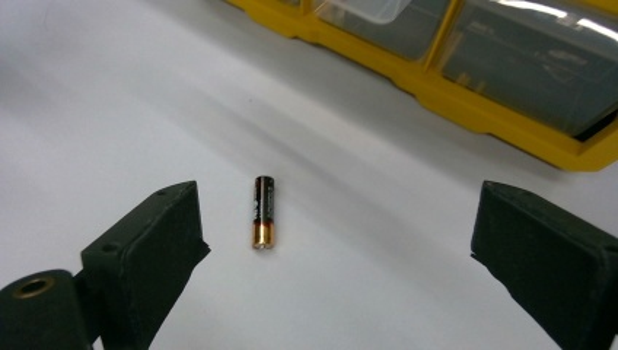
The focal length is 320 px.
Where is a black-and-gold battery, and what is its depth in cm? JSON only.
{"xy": [264, 183], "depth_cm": 22.3}
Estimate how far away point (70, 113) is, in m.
0.269
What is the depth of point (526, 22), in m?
0.177
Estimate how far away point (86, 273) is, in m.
0.061
